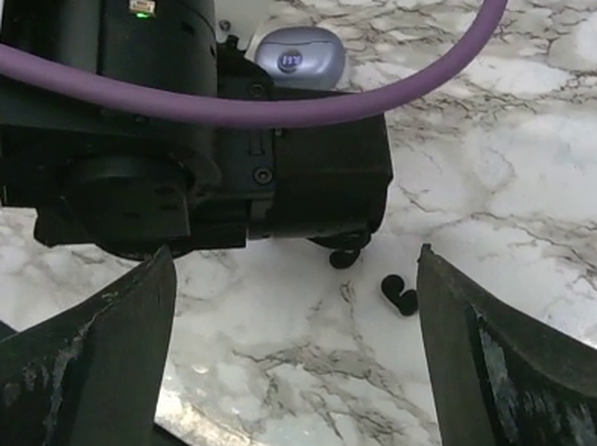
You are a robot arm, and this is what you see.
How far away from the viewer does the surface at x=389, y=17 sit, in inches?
About 16.1 inches from the camera.
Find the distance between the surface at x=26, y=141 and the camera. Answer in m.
About 0.156 metres.
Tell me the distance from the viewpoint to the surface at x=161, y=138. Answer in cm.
That's 16.3 centimetres.
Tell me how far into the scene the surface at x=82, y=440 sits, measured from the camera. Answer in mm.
95 millimetres from the camera.
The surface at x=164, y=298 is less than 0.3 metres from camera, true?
Yep.
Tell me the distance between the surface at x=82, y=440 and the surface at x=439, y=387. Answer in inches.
About 2.9 inches, straight-line.
